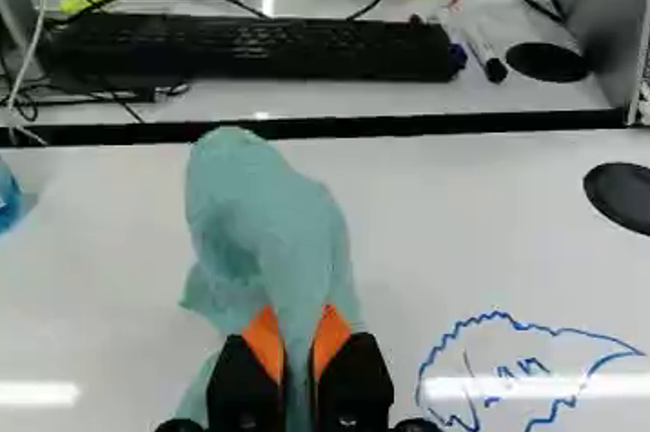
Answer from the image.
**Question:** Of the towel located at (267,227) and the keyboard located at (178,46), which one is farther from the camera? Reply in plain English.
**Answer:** Looking at the keyboard located at (178,46) and the towel located at (267,227), the one further back is the keyboard.

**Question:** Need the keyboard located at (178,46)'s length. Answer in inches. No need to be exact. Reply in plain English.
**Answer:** Judging from the image, the keyboard located at (178,46) is about 17 in long.

